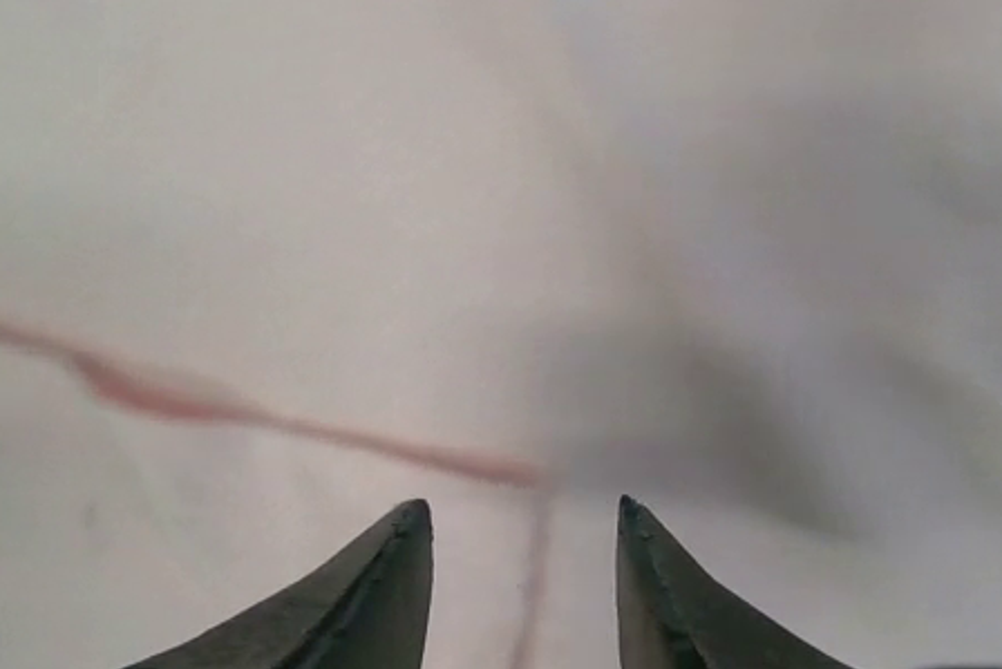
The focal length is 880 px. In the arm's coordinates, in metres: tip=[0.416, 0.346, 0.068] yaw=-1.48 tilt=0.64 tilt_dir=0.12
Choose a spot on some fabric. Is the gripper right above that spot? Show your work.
Fabric: pixel (810, 220)
Spot straight below the gripper: (535, 450)
Error right in the image ≈ 0.059 m
Error up in the image ≈ 0.050 m
Image right, in the arm's axes = (cos(yaw), sin(yaw)) = (cos(-1.48), sin(-1.48)) = (0.091, -0.996)
Image up, in the arm's axes = (-sin(yaw), cos(yaw)) = (0.996, 0.091)
Move = error right × image right + error up × image up = 0.059 × (0.091, -0.996) + 0.050 × (0.996, 0.091) = (0.055, -0.054) m
New position = tip + move = (0.416, 0.346) + (0.055, -0.054) = (0.471, 0.292) m
Length of the move = √(0.055² + (-0.054)²) = 0.077 m
Lined up (within 0.02 m)? 0.077 ≥ 0.02, so no
